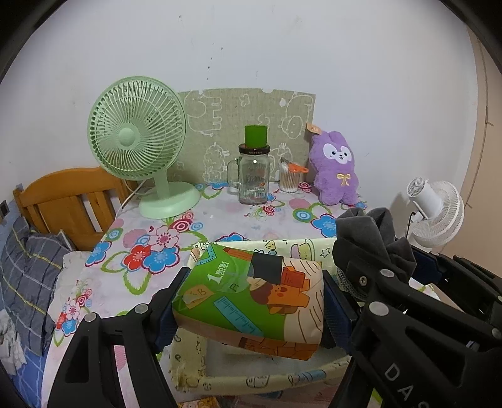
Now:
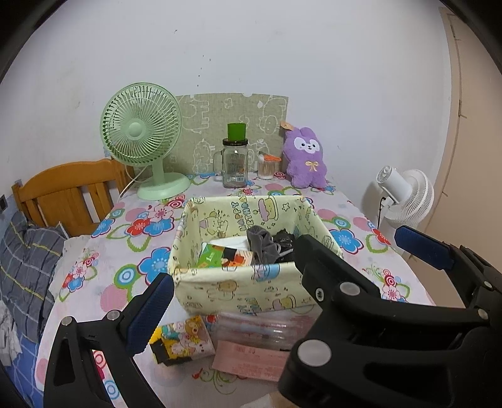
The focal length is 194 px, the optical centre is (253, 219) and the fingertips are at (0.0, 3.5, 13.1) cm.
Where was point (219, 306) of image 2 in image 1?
[237, 392]
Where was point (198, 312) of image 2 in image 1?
[210, 394]
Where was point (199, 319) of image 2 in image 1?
[213, 401]
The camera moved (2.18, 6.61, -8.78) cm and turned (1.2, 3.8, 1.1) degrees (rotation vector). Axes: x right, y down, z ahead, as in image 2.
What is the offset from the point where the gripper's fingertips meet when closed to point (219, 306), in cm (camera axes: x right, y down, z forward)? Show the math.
Match in image 1: (237, 392)
Lens distortion: too large to triangulate
Estimated depth ≈ 21.6 cm
Right of the camera ≈ -4.1 cm
Down from the camera ≈ 10.6 cm
From the fingertips = (right, down, depth) - fingertips = (-4.1, 10.6, 21.6) - (0.0, 3.5, 13.1) = (-4.1, 7.1, 8.5) cm
Between the fingers? no
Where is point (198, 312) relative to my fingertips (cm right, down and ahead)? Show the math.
Match in image 1: (210, 394)
Lens distortion: too large to triangulate
Estimated depth ≈ 22.0 cm
Right of the camera ≈ -7.0 cm
Down from the camera ≈ 11.9 cm
From the fingertips = (right, down, depth) - fingertips = (-7.0, 11.9, 22.0) - (0.0, 3.5, 13.1) = (-7.0, 8.4, 8.9) cm
Between the fingers? no
